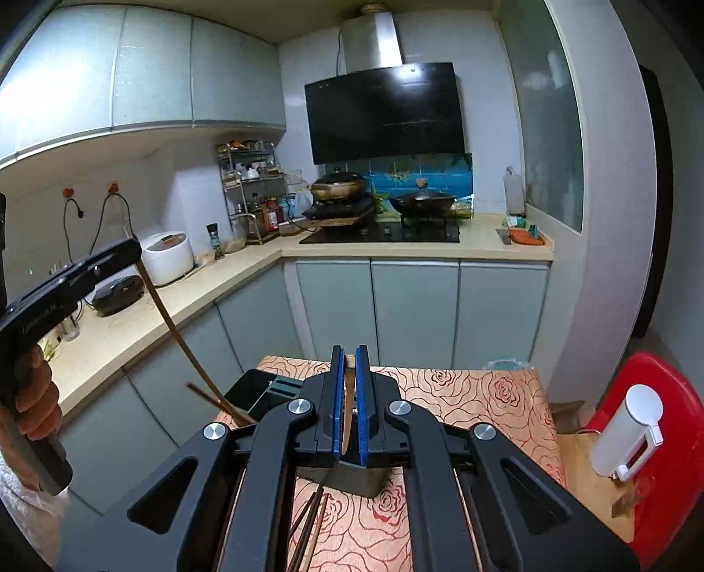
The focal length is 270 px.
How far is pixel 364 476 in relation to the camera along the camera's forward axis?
270 millimetres

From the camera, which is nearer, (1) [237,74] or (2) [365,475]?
(2) [365,475]

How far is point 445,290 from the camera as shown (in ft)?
3.436

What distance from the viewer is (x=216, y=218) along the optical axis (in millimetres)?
1299

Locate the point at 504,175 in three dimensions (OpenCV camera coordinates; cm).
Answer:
(84.3, -61.9, 121.0)

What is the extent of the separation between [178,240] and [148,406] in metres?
0.724

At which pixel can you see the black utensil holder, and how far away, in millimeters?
(251, 389), 368 millimeters

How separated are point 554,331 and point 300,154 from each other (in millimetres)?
1663

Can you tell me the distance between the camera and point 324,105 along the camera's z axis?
4.126ft

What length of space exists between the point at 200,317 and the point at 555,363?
1254 mm

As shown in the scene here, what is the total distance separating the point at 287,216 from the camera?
156.5 centimetres

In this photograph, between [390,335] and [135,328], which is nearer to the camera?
[135,328]

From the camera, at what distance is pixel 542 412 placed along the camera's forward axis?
1.221ft

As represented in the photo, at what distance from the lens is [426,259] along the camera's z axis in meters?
1.030

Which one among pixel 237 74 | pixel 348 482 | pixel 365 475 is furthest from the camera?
pixel 237 74

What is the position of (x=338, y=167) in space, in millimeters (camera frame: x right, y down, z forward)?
(-69, -731, 1519)

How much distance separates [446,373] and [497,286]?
603mm

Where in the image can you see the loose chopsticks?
(308,532)

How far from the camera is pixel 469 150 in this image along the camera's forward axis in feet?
4.020
